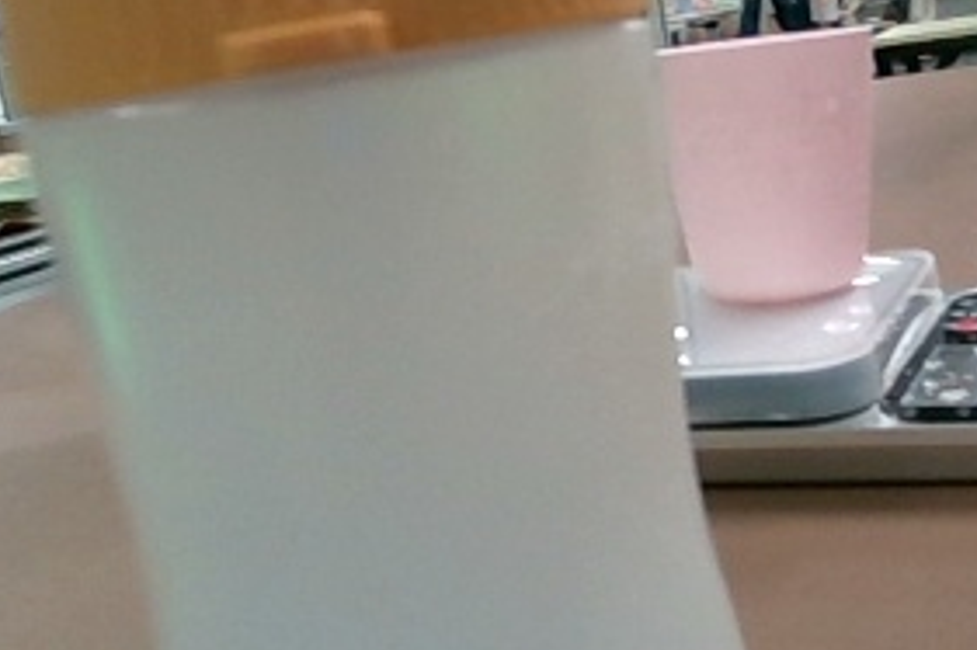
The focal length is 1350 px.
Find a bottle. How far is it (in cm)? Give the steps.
Location: (450, 523)
Edges: (84, 295), (666, 175)
Size in pixels = sqrt((666 - 84)^2 + (295 - 175)^2) = 594 px
Actual size ≈ 4.5 cm
Distance from the camera = focal length * actual size / size in pixels = 1350 * 4.5 / 594 = 10.2 cm
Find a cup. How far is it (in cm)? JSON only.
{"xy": [770, 165], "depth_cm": 41.8}
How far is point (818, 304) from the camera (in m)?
0.426
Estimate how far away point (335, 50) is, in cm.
8.8
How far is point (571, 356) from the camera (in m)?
0.099
